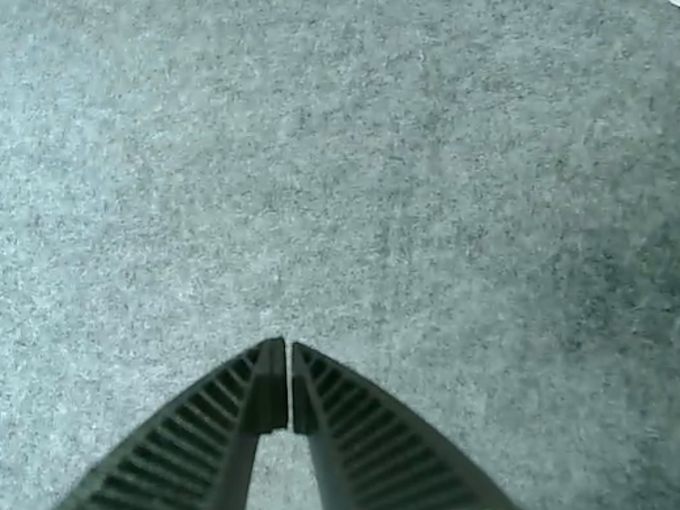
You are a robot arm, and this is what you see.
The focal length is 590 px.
Which has the larger distance to the camera, point x=630, y=175 or point x=24, y=1? Format: JSON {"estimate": "point x=24, y=1"}
Q: distance between point x=394, y=85 and point x=552, y=154 in cm? Format: JSON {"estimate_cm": 8.9}
Compute the depth of point x=623, y=131 in camera coordinates. In cm, please. Format: JSON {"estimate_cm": 27.8}
